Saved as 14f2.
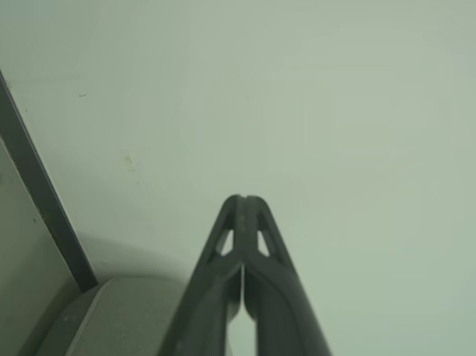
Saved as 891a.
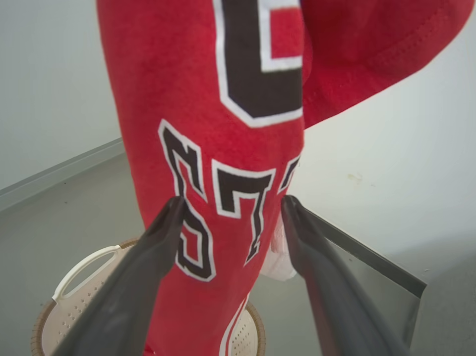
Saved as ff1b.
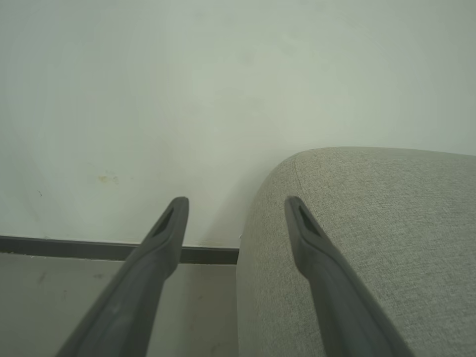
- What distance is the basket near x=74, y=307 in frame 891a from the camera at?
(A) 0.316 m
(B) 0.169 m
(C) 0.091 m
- A
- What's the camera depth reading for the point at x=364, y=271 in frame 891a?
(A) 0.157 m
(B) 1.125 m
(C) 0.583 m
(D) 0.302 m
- C
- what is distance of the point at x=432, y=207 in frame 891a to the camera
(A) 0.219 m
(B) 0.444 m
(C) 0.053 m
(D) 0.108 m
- B
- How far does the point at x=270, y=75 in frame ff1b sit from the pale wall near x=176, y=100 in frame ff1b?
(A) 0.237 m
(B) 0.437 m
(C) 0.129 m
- C
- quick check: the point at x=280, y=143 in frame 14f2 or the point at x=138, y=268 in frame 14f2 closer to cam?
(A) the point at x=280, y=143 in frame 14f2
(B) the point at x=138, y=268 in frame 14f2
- A
